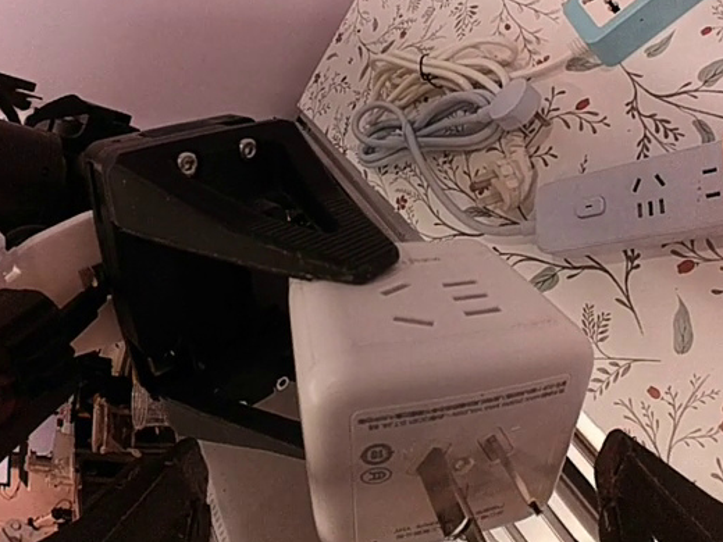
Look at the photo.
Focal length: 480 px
Q1. Considering only vertical motion in the image, which direction moves the gripper away from the grey power strip?
A1. down

Q2. which direction does the grey power strip need to be dragged to reach the white plug block located at x=447, y=355, right or left?
A2. left

Q3. Would getting the grey power strip to the white plug block located at x=447, y=355 involve moving it closer to the camera or farther from the camera?
A3. closer

Q4. To put the grey power strip at the white plug block located at x=447, y=355, which way in the frame must it move? Answer with up or down.
A4. down

